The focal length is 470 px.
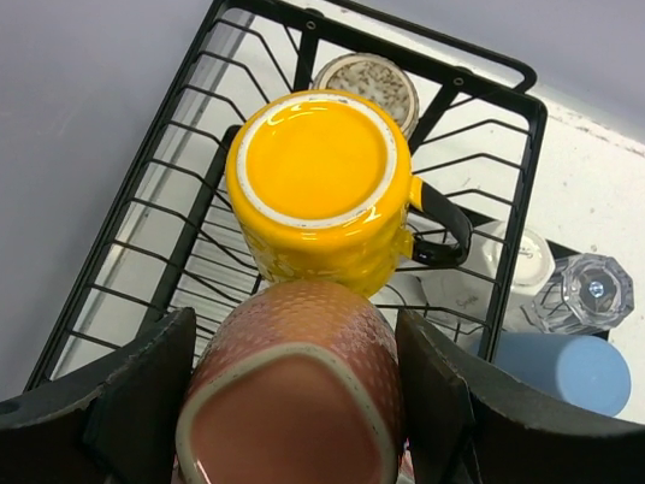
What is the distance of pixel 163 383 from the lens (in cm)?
10.8

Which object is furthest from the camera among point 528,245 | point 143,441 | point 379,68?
point 528,245

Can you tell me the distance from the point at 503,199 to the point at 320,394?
48.6cm

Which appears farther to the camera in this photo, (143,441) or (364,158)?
(364,158)

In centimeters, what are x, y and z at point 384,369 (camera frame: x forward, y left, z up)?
(11.6, -1.5, -3.2)

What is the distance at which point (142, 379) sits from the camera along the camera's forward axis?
0.10m

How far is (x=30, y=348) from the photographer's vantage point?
0.43 m

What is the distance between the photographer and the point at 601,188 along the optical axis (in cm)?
55.6

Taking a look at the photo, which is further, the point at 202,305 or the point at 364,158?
the point at 202,305

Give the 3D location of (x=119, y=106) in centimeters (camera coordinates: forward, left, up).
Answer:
(42.2, 18.2, 12.1)

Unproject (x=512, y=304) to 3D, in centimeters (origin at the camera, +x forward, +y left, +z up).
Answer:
(37.3, -15.1, -5.0)

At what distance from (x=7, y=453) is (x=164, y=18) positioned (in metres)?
0.46

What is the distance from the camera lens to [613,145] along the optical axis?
22.61 inches

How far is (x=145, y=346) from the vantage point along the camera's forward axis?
0.10 metres

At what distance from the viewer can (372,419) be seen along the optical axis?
0.326 ft

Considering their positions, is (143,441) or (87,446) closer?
(87,446)

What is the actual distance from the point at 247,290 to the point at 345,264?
26.6 centimetres

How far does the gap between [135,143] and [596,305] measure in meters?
0.46

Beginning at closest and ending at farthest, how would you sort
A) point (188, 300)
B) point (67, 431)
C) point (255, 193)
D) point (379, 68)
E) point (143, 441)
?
point (67, 431), point (143, 441), point (255, 193), point (379, 68), point (188, 300)

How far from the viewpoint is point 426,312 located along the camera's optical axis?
0.47 meters

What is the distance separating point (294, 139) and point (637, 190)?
1.731 feet

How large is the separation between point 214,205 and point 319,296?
353 mm

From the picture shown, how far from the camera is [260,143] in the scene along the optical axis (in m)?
0.21
